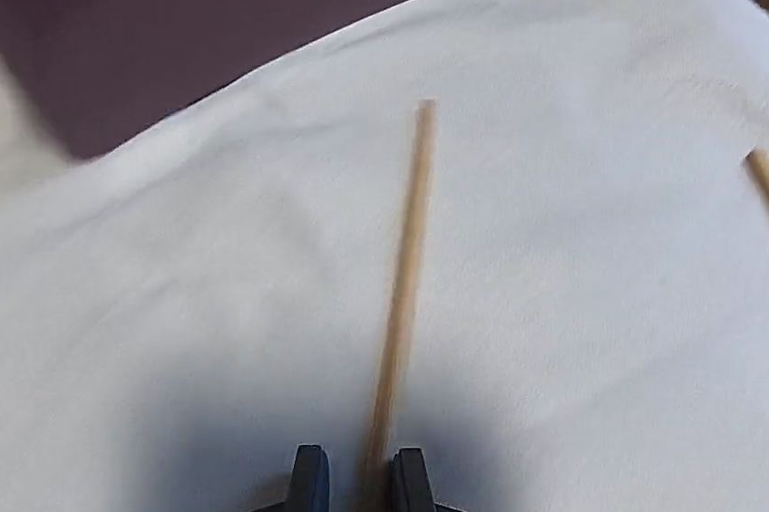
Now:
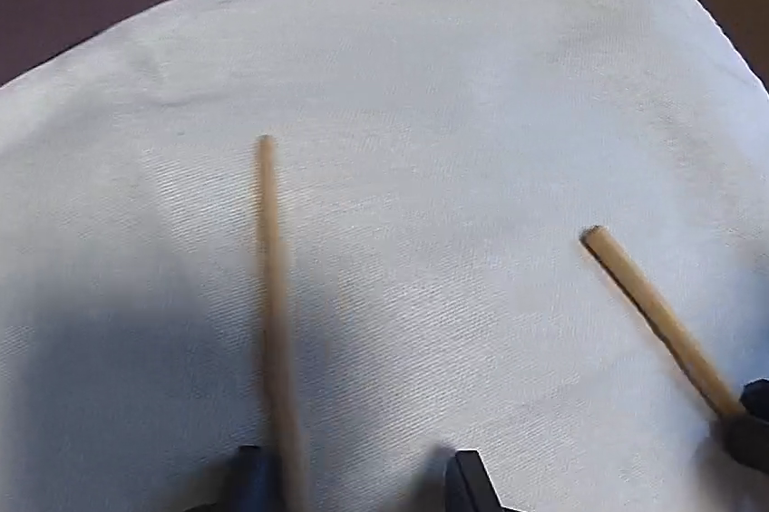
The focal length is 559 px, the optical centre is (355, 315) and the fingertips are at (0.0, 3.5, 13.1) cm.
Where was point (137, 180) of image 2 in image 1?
[280, 195]
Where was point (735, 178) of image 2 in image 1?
out of view
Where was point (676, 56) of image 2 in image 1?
[741, 51]
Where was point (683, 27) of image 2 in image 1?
[742, 26]
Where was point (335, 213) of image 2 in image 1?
[452, 213]
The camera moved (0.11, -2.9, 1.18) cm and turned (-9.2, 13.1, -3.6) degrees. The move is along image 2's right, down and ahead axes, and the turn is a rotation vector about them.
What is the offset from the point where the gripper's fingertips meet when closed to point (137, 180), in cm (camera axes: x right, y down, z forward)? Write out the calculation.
Same point in image 1: (280, 195)
Lens distortion: significant, but it mostly cancels in the depth
Corrected for the turn = (280, 195) rotated by (9.2, -13.1, 3.6) degrees = (147, 77)
Shift in y = 77 − 180 = -103 px
Pixels from centre = 77 − 315 = -238 px
Depth = (focal length × move down − pixels from centre × move ahead) / shift = (559 × (-2.9) − (-238) × 1.18) / (-103) = (-1621.1 − (-280.84)) / (-103) = -1340.26 / (-103) = 13.0 cm
Right of the camera ≈ -5.5 cm
Down from the camera ≈ -3.4 cm
From the fingertips = (right, down, depth) − fingertips = (-5.5, -3.4, 13.0) − (0.0, 3.5, 13.1) = (-5.5, -6.9, -0.1) cm
Between the fingers? no
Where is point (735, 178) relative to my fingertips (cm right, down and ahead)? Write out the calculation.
Same point in image 1: out of view, so can't triangulate
Estimated depth ≈ 16.3 cm
Right of the camera ≈ 13.7 cm
Down from the camera ≈ -4.9 cm
From the fingertips = (right, down, depth) − fingertips = (13.7, -4.9, 16.3) − (0.0, 3.5, 13.1) = (13.7, -8.4, 3.2) cm
Between the fingers? no
